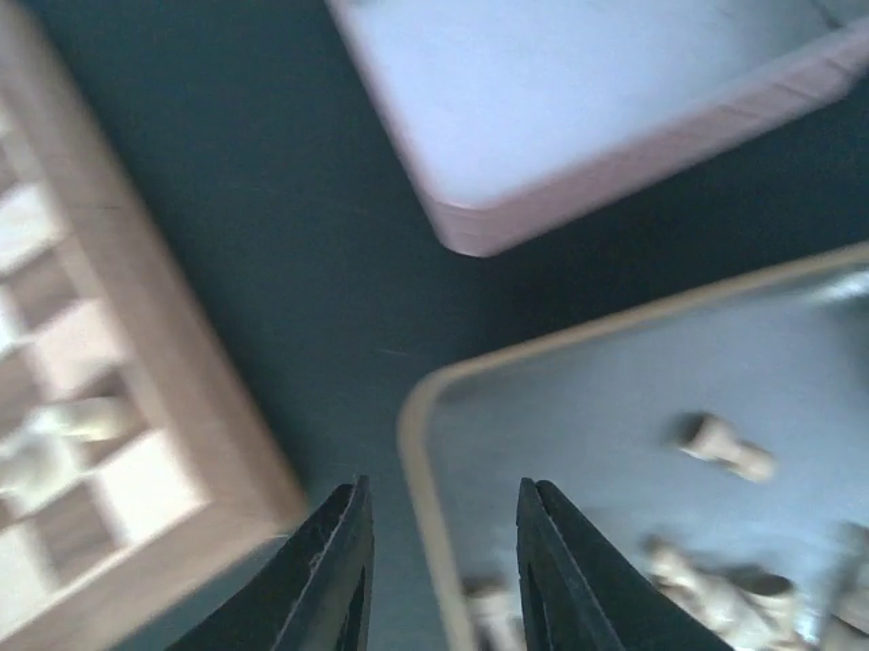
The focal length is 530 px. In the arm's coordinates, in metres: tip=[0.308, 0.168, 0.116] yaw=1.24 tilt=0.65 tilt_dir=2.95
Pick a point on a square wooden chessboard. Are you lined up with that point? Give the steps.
Square wooden chessboard: pixel (145, 511)
Spot straight below the gripper: (472, 469)
Gap right in the image ≈ -0.114 m
Gap up in the image ≈ -0.015 m
Image right, in the arm's axes = (cos(yaw), sin(yaw)) = (cos(1.24), sin(1.24)) = (0.325, 0.946)
Image up, in the arm's axes = (-sin(yaw), cos(yaw)) = (-0.946, 0.325)
Move = gap right * image right + gap up * image up = -0.114 * (0.325, 0.946) + (-0.015) * (-0.946, 0.325) = (-0.023, -0.113) m
Goal = tip + move = (0.308, 0.168) + (-0.023, -0.113) = (0.285, 0.055) m
Distance to move = sqrt((-0.023)^2 + (-0.113)^2) = 0.115 m
Lined up (within 0.02 m)? 0.115 >= 0.02, so no
